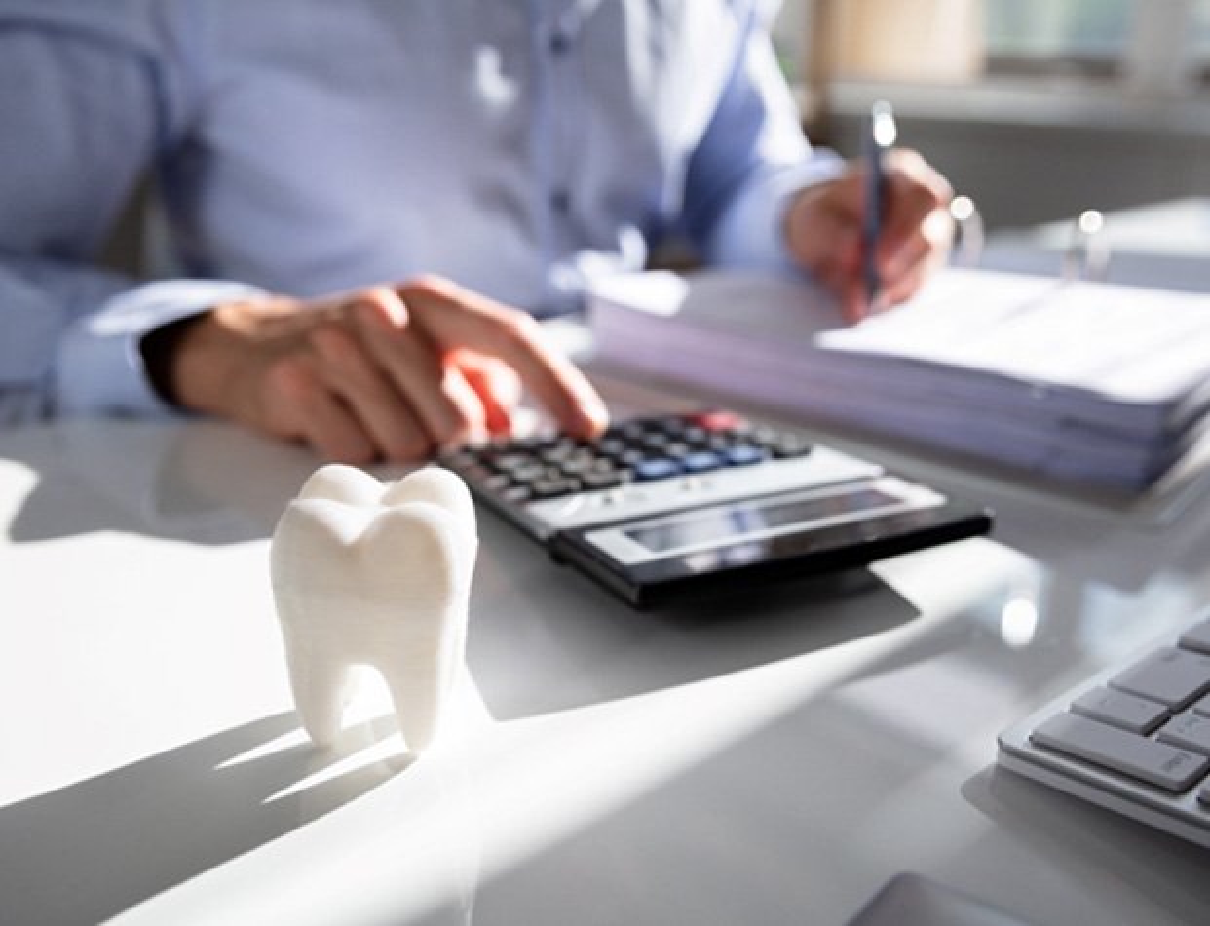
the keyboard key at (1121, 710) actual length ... 0.7 inches
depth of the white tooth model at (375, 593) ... 13.0 inches
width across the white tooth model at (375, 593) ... 1.4 inches
